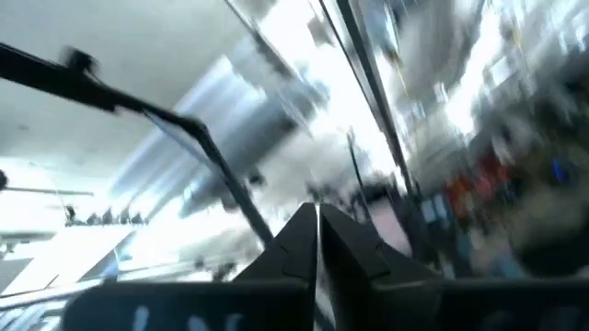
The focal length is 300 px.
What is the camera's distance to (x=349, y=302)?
0.223 ft

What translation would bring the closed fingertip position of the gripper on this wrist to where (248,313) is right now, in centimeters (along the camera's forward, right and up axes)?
(-7.4, -1.6, 0.1)

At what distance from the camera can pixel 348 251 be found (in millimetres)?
68

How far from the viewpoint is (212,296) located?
0.112ft

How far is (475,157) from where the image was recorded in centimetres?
319.1

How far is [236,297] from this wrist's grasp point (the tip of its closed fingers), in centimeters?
7.7

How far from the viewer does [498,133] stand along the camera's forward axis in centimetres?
316.0

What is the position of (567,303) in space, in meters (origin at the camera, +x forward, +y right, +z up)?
(0.034, 0.032, -0.016)

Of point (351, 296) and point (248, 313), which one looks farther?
point (351, 296)

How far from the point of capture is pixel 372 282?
0.055 meters

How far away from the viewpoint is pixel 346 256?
0.069 metres

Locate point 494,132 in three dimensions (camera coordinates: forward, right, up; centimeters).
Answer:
(317.7, 216.9, 32.5)

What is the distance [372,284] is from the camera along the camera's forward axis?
0.055 metres

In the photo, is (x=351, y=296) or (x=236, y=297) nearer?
(x=236, y=297)

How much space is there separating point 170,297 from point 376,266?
41 millimetres

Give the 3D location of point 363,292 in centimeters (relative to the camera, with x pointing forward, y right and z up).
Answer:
(5.8, 1.4, -2.6)

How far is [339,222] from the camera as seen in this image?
84 millimetres

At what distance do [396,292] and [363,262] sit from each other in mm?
16
